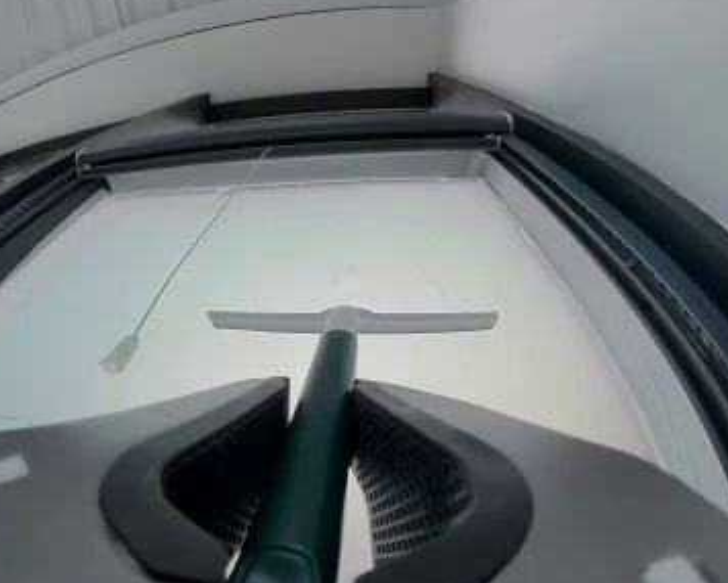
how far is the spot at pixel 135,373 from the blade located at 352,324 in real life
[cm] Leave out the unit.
20.6

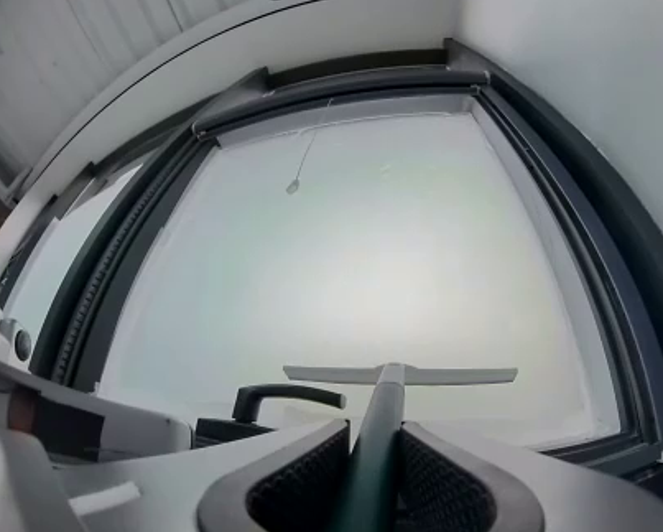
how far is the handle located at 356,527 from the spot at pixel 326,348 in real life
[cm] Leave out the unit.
23.1

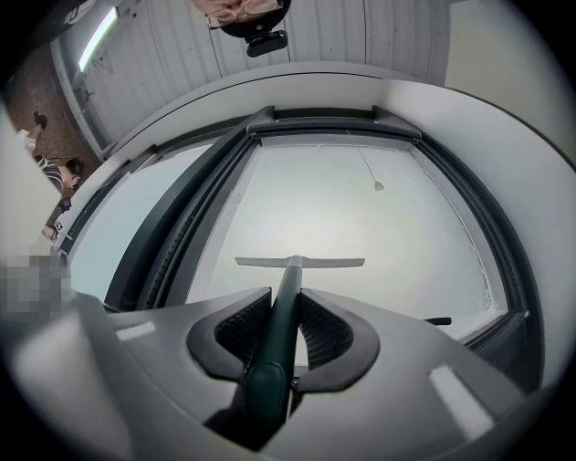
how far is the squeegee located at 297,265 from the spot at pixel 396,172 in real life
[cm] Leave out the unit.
52.8

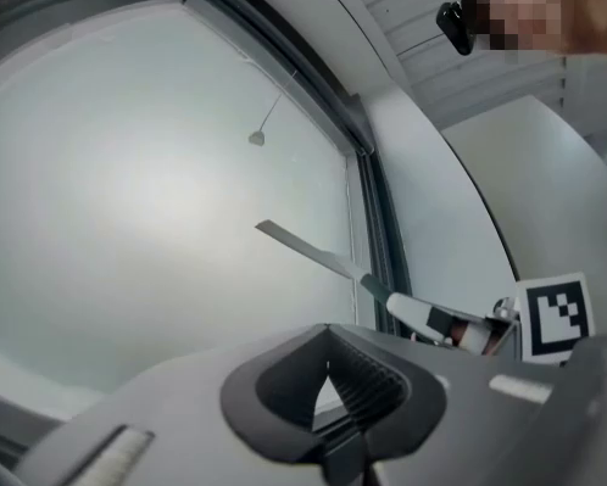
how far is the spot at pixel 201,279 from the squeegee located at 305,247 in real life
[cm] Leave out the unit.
13.9

